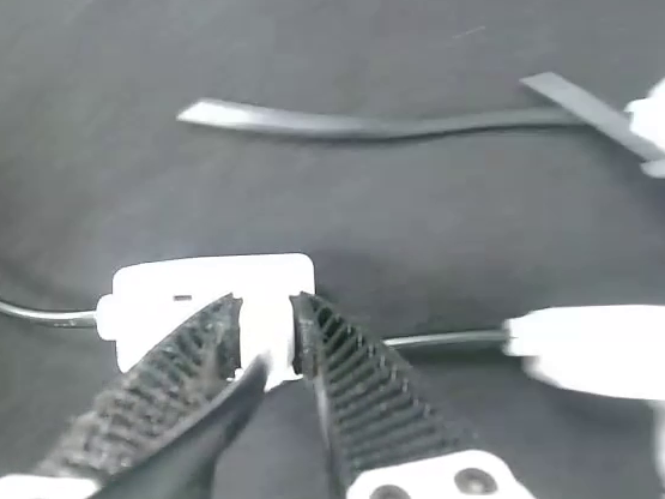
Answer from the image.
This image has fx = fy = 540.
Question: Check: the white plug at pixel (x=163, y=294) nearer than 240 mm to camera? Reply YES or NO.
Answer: YES

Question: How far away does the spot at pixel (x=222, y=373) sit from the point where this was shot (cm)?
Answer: That's 11 cm.

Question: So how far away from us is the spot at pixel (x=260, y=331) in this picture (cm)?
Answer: 12 cm from the camera.

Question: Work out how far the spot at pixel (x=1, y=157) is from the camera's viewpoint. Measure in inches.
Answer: I'd say 7 in.

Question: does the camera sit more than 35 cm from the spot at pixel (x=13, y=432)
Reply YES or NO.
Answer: NO

